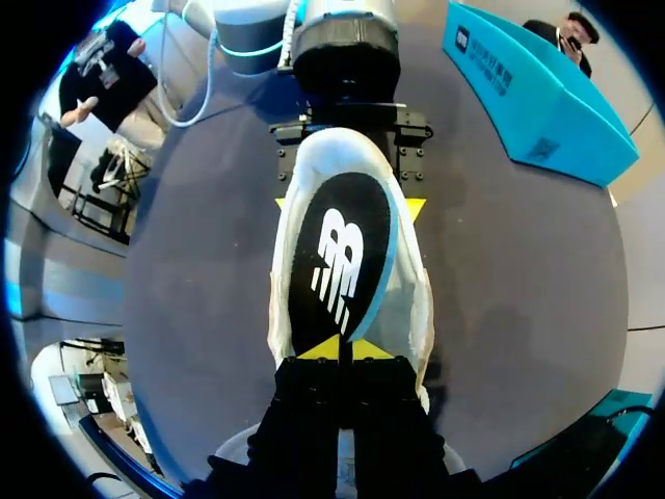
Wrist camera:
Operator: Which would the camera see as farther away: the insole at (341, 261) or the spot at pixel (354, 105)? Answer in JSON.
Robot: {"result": "spot at pixel (354, 105)"}
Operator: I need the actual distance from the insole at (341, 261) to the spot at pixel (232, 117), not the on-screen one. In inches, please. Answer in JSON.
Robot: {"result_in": 14.1}
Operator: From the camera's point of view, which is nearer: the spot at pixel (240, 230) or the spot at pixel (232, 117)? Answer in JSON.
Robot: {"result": "spot at pixel (240, 230)"}
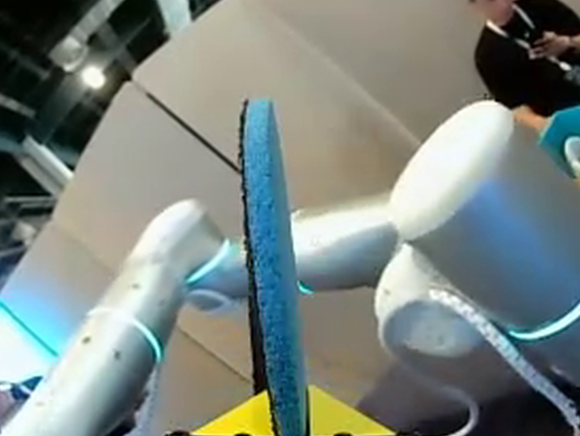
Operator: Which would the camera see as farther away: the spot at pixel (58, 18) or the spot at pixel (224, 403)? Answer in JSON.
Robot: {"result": "spot at pixel (58, 18)"}
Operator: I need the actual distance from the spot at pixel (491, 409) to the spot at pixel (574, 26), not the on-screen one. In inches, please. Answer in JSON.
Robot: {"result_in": 60.2}
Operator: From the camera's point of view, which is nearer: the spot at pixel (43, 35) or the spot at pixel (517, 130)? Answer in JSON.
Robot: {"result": "spot at pixel (517, 130)"}
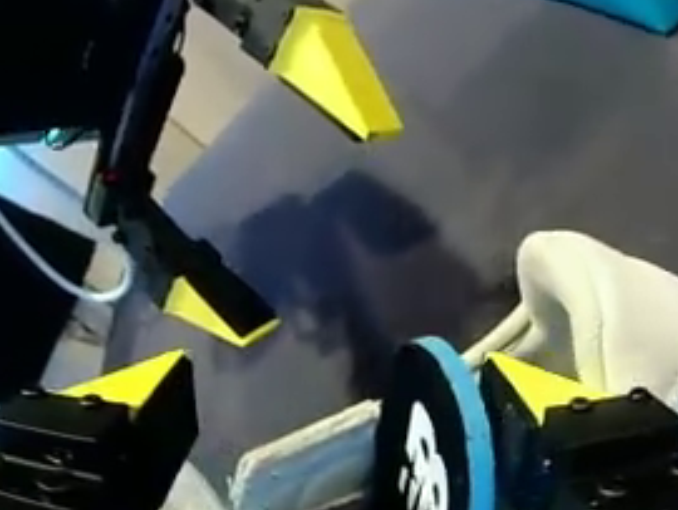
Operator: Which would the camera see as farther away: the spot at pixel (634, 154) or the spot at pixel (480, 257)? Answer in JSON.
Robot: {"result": "spot at pixel (480, 257)"}
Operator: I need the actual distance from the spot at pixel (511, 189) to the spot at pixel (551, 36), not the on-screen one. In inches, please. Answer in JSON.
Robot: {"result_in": 5.3}
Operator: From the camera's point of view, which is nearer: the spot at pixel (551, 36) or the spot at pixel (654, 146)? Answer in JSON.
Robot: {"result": "spot at pixel (654, 146)"}
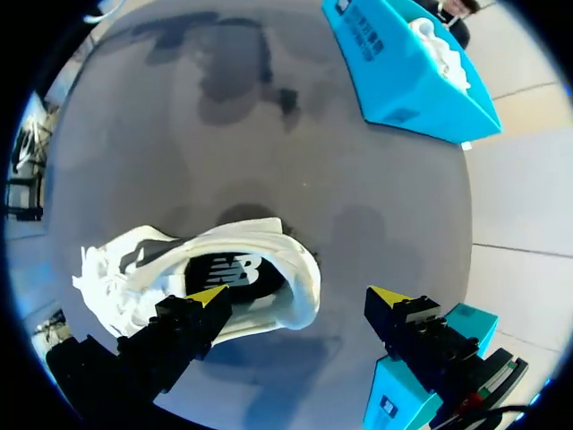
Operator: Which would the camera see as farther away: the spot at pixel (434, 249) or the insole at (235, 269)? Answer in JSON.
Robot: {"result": "spot at pixel (434, 249)"}
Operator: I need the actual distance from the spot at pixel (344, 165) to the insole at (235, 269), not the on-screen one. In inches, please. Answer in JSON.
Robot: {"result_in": 6.9}
